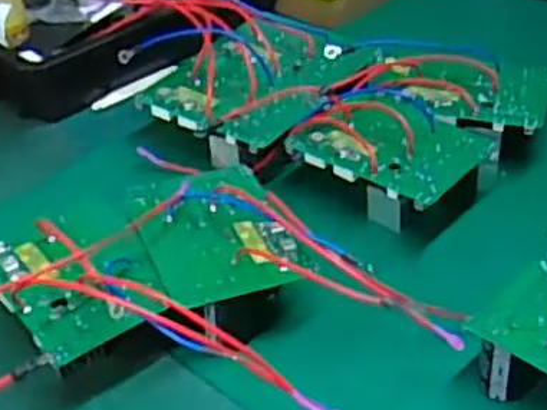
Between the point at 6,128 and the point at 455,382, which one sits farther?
the point at 6,128

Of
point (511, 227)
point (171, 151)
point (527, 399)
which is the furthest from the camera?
point (171, 151)

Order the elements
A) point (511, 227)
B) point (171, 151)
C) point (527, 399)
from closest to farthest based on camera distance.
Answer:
point (527, 399) → point (511, 227) → point (171, 151)

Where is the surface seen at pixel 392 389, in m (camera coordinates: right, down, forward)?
(0.083, 0.128, 0.595)

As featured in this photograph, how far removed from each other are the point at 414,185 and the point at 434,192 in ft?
0.060

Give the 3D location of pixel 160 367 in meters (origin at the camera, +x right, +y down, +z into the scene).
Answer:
(-0.083, 0.119, 0.635)

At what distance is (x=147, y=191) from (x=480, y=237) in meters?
0.273

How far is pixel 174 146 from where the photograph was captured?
0.855m

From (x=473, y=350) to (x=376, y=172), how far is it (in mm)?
190

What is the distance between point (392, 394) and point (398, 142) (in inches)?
9.44

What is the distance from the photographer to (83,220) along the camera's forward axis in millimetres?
692

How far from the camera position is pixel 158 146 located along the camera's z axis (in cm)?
86.1

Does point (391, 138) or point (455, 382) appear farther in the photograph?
point (391, 138)

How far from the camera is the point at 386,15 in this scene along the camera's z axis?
1.052m

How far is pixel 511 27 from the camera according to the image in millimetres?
1043

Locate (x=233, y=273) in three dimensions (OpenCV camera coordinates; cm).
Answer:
(-2.9, 4.9, 62.9)

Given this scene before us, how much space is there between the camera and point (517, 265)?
2.088ft

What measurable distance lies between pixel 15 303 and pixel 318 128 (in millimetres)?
301

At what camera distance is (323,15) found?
1.026 metres

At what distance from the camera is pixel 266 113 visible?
0.789m

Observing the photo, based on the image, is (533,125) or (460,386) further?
(533,125)

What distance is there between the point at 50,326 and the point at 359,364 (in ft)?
0.703

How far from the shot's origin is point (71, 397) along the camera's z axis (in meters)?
0.616
